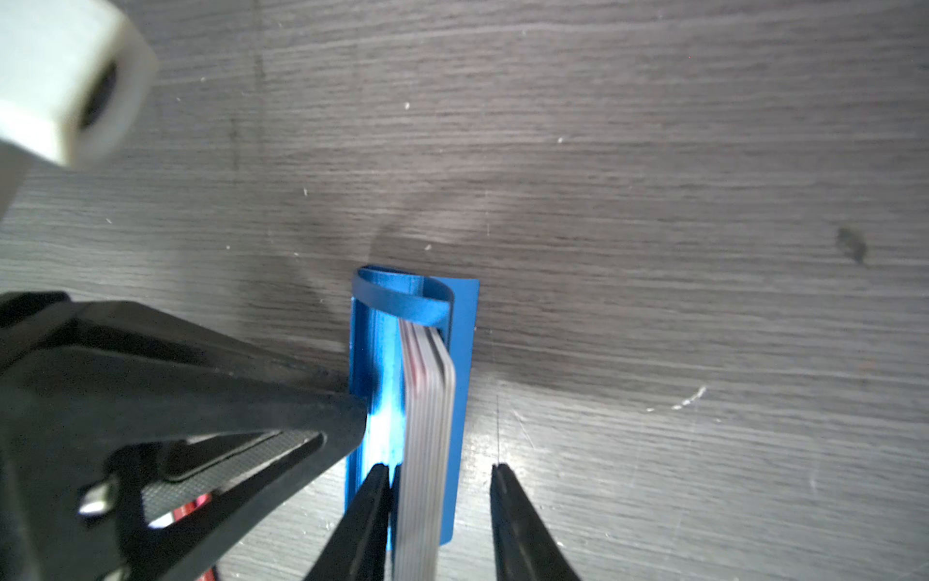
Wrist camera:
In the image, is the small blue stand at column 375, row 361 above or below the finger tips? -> above
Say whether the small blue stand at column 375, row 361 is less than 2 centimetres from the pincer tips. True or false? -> false
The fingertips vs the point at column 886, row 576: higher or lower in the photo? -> higher
